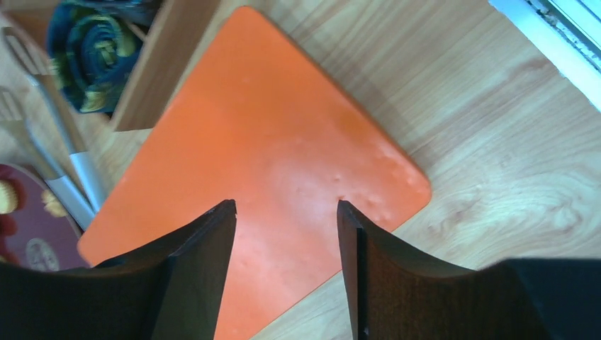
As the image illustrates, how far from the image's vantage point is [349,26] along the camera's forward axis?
0.735 feet

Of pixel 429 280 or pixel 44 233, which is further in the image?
pixel 44 233

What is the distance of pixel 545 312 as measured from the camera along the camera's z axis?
30 millimetres

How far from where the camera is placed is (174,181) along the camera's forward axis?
11.00 inches

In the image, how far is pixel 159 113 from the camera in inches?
11.76

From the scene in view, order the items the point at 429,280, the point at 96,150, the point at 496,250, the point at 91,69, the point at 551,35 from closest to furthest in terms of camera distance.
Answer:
the point at 429,280 → the point at 551,35 → the point at 496,250 → the point at 91,69 → the point at 96,150

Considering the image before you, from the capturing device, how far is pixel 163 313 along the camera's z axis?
0.233 feet

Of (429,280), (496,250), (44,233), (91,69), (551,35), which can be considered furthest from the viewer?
(44,233)

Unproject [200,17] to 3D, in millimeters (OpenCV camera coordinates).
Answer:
(-80, -124, 250)

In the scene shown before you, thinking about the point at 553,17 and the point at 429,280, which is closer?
the point at 429,280

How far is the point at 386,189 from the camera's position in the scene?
0.219 m

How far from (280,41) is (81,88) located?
0.183 metres

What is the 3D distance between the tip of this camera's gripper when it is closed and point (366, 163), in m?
0.093

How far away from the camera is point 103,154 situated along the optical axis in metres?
0.351

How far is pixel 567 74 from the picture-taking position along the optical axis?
7.22 inches

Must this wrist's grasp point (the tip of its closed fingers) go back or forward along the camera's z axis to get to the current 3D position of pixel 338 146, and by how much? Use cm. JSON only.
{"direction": "forward", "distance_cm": 7.5}

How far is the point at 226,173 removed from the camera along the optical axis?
26.1 cm

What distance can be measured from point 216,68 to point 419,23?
6.05 inches

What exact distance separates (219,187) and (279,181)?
0.057 metres

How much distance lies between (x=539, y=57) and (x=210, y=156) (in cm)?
24.4

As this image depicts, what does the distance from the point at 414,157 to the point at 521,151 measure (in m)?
0.066

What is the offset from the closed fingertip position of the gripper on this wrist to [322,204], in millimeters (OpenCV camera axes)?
(25, 9, 90)

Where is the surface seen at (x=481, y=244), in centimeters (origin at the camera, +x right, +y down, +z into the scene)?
(13.3, 5.5, 21.8)

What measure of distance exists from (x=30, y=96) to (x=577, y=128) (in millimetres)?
551

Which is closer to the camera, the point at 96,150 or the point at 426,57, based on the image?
the point at 426,57

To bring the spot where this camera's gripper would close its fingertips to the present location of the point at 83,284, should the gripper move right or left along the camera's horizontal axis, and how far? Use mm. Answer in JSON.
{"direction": "left", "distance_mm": 26}

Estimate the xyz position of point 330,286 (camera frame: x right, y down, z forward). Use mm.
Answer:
(29, 106, 271)
